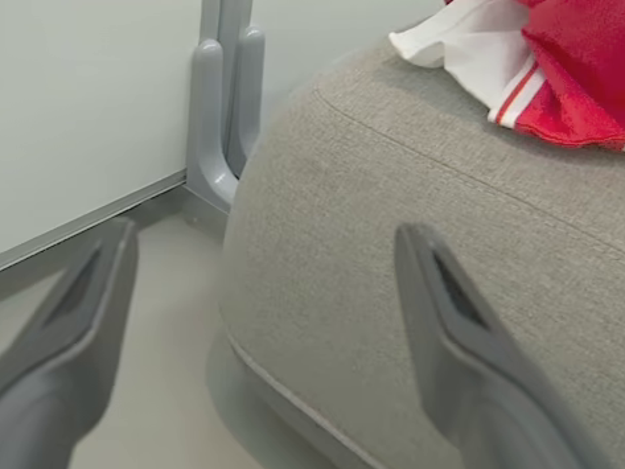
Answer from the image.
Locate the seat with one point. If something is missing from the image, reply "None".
(x=529, y=227)

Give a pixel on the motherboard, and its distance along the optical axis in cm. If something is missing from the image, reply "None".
None

